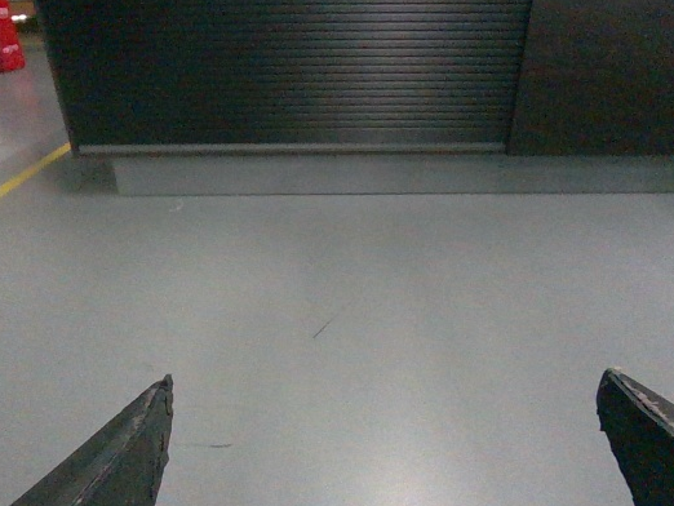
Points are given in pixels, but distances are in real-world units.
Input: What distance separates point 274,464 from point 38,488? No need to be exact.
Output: Around 30 inches.
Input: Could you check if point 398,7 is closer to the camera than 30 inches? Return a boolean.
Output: False
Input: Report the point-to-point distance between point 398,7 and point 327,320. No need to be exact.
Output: Around 34 inches.
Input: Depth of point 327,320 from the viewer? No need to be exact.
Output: Around 44 inches.
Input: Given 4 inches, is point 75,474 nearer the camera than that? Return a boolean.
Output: True
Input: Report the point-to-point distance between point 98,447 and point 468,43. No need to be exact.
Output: Around 61 inches.
